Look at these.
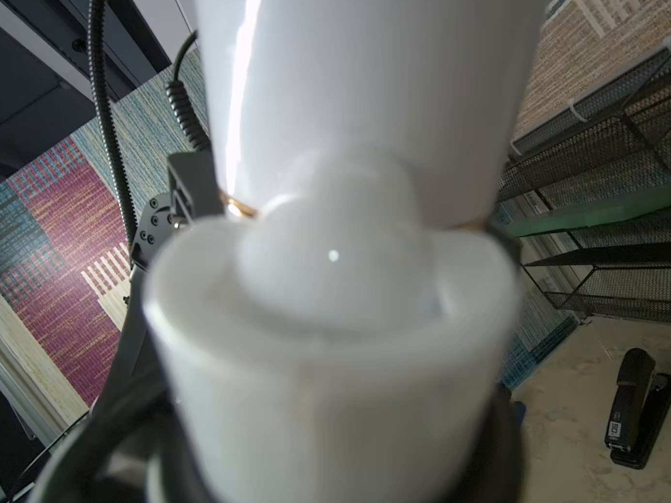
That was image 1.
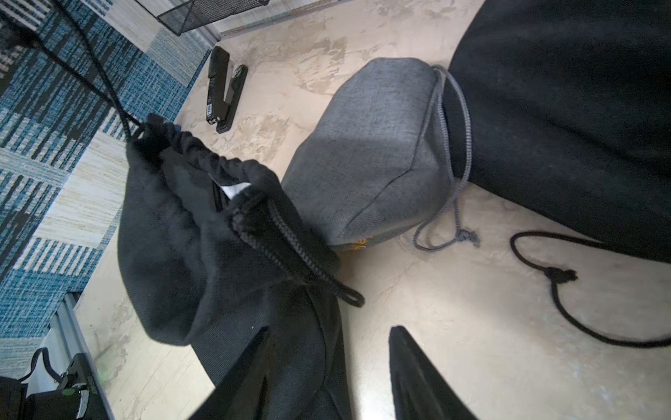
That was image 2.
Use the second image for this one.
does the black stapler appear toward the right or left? left
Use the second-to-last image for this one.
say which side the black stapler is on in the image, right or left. right
